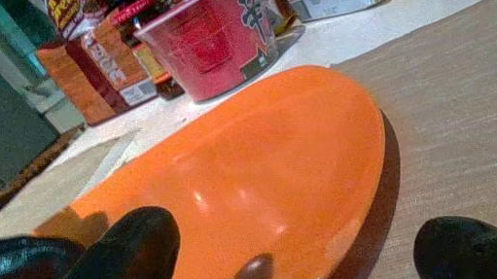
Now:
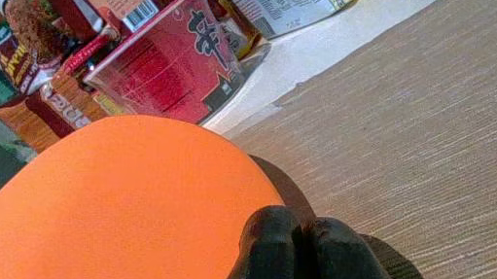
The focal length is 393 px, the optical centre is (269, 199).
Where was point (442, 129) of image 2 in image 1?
[451, 112]
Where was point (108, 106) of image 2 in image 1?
[146, 62]
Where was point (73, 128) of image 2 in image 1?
[107, 79]
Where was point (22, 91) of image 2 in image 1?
[64, 36]
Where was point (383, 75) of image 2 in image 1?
[409, 66]
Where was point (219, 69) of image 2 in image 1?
[258, 42]
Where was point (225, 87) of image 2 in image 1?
[261, 59]
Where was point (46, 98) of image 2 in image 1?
[86, 46]
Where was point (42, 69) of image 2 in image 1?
[86, 18]
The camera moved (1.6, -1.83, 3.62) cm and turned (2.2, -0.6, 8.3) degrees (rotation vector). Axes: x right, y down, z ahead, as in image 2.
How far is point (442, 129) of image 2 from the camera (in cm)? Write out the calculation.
Same point in image 1: (451, 112)
Lens distortion: small
With the camera's turn undone = (451, 112) rotated by (-2.2, 0.6, -8.3) degrees = (441, 102)
Parallax in y = 102 - 129 = -27 px
Pixels from centre = 102 - 199 = -97 px
Depth = (focal length · move down - pixels from centre · move ahead) / parallax = (393 · (-1.83) - (-97) · 3.62) / (-27) = (-719.19 - (-351.14)) / (-27) = -368.05 / (-27) = 13.6 cm
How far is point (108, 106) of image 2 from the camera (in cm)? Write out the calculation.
Same point in image 1: (146, 62)
Lens distortion: small
With the camera's turn undone = (146, 62) rotated by (-2.2, 0.6, -8.3) degrees = (135, 98)
Parallax in x = 135 - 108 = 27 px
Pixels from centre = 135 - 269 = -134 px
Depth = (focal length · move right - pixels from centre · move ahead) / parallax = (393 · 1.6 - (-134) · 3.62) / 27 = (628.8 - (-485.08)) / 27 = 1113.88 / 27 = 41.3 cm
